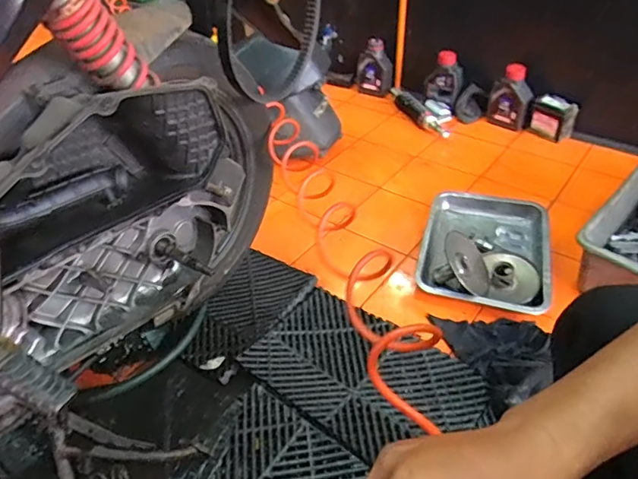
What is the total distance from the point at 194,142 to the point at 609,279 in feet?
2.64

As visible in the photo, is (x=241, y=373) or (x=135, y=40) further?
(x=241, y=373)

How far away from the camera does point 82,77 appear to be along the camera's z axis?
590 millimetres

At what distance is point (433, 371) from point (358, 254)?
0.37 metres

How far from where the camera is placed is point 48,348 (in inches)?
25.25

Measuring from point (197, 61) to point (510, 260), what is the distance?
2.372 ft

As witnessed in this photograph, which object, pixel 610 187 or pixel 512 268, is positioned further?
pixel 610 187

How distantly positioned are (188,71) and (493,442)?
0.69m

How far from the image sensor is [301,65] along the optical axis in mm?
962

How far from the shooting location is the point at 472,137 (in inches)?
60.66

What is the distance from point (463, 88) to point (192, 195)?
122.2 centimetres

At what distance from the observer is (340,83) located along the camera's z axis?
191.2 cm

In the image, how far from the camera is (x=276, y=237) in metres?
1.16

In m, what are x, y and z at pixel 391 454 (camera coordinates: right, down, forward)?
(0.040, 0.120, 0.273)

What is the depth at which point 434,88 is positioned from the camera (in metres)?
1.64

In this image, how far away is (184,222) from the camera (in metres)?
0.77

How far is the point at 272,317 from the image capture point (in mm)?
984

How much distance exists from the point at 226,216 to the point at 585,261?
0.69m

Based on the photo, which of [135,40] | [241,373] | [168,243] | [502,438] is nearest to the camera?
[502,438]

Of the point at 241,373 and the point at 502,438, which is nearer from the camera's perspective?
the point at 502,438

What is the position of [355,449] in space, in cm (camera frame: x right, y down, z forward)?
(5.7, 32.9, 76.8)

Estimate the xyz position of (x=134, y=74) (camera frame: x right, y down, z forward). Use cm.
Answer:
(-22.2, -20.0, 59.1)

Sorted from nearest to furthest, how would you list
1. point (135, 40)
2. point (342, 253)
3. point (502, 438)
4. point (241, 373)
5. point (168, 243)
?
point (502, 438)
point (135, 40)
point (168, 243)
point (241, 373)
point (342, 253)
